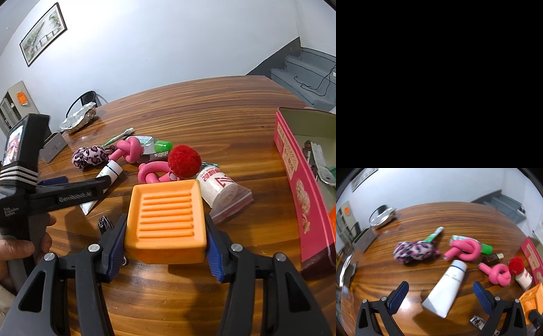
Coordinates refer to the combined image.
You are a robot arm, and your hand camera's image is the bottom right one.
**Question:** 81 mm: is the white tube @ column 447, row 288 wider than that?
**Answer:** nope

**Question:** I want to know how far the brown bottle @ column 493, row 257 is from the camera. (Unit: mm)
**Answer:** approximately 146 mm

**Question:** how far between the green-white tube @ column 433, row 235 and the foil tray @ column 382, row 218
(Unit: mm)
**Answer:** approximately 494 mm

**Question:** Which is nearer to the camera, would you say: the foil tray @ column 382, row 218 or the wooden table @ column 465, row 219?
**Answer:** the wooden table

